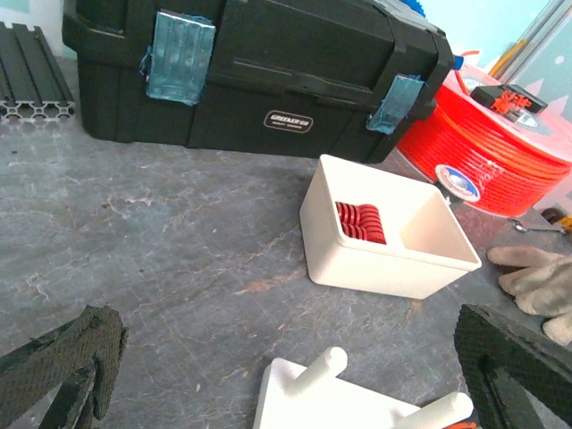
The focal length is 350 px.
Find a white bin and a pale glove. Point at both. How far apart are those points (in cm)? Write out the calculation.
White bin: pixel (416, 264), depth ≈ 29.8 cm
Pale glove: pixel (541, 288), depth ≈ 40.1 cm
Gap in the image plane ≈ 18.9 cm
Depth gap = 40.1 - 29.8 = 10.3 cm
Total distance = √(gap in the image plane² + depth gap²) = √(18.9² + 10.3²) = 21.5 cm
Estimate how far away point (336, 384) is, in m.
0.244
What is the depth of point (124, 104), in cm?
32.0
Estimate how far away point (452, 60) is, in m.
0.403
